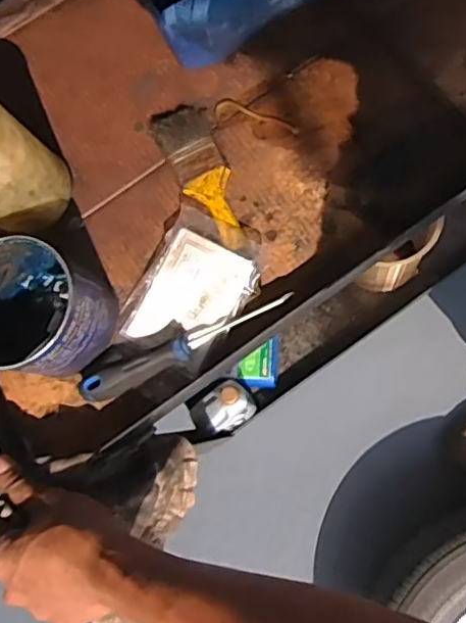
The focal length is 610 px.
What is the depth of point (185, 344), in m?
0.506
